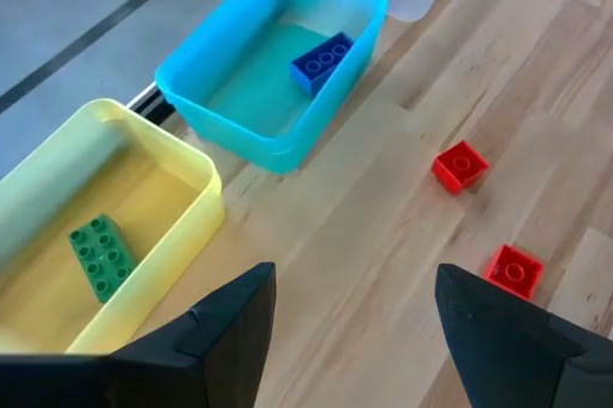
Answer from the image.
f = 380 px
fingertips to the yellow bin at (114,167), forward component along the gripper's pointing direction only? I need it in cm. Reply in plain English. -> The forward offset of the yellow bin at (114,167) from the gripper's fingertips along the gripper's axis is 22.8cm.
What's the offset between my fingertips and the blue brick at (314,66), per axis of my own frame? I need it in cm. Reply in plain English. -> For the jaws to reach the blue brick at (314,66), they need to travel 2.4cm to the left, 6.5cm up and 28.2cm forward.
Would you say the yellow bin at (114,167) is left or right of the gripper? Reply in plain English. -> To bring the tool in line with the yellow bin at (114,167), nudge it left.
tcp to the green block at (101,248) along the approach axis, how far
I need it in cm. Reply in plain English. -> Depth-wise, along the approach, the green block at (101,248) lies in front of the fingers by 16.5cm.
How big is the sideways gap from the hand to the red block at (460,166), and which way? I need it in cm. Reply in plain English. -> I need to move sideways to line up with the red block at (460,166), and the move is 9.9cm to the right.
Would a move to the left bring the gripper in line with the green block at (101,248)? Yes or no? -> yes
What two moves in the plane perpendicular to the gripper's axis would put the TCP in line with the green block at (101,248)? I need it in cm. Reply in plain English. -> To line the gripper up with the green block at (101,248) in its own frame, it should move 18.2cm to the left and 6.6cm down.
